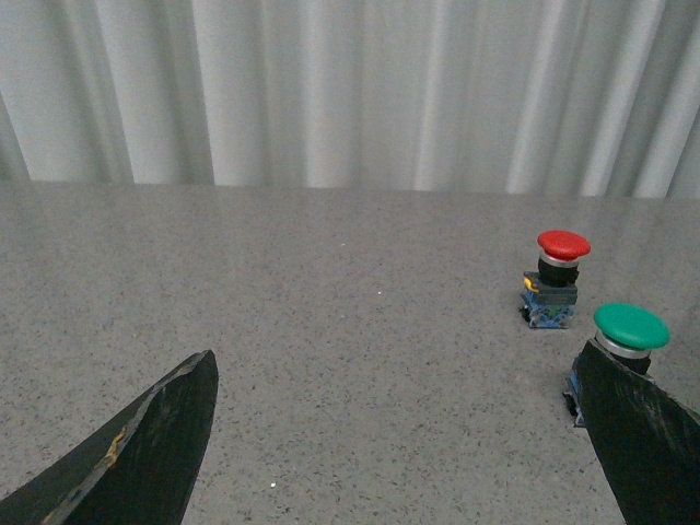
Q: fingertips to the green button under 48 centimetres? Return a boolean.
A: true
